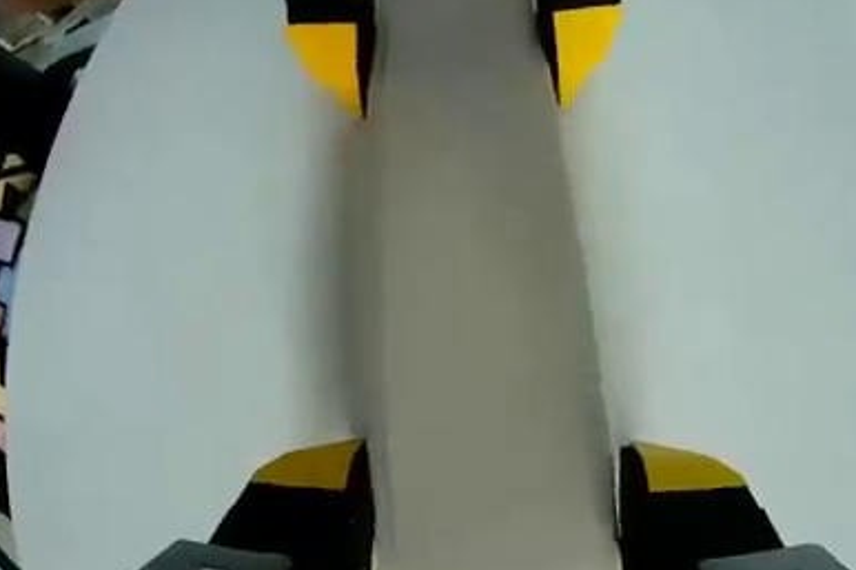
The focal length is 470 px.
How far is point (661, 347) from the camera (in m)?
0.13
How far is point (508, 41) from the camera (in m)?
0.14
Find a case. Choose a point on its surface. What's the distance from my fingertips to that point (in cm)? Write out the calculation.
Where the fingertips would meet: at (537, 429), depth ≈ 12.8 cm
Case: at (462, 329), depth ≈ 10.1 cm
Ahead = object depth - fingertip depth = 10.1 - 12.8 = -2.7 cm
Right of the fingertips ≈ -1.9 cm
Down from the fingertips ≈ -3.5 cm
Total distance = sqrt(ahead^2 + right^2 + down^2) = sqrt((-2.7)^2 + (-1.9)^2 + (-3.5)^2) = 4.8 cm
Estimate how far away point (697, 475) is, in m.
0.08
